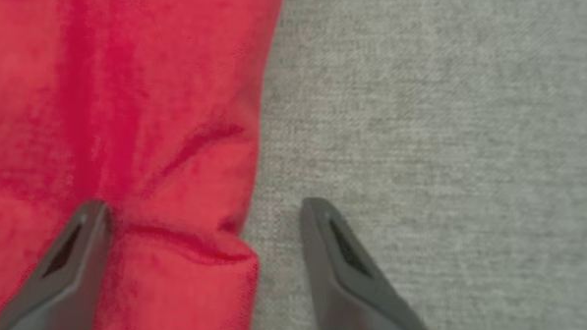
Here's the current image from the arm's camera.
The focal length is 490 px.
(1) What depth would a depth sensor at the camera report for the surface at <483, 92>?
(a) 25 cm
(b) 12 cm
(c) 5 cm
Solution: (b)
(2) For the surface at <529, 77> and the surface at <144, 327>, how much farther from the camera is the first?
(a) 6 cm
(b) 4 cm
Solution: (b)
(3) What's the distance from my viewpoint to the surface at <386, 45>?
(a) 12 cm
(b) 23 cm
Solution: (a)
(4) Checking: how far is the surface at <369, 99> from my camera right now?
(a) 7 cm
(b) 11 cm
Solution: (b)
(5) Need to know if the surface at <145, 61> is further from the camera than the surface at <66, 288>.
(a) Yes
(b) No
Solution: (a)
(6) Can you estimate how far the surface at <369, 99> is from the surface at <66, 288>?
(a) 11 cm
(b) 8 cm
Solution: (b)
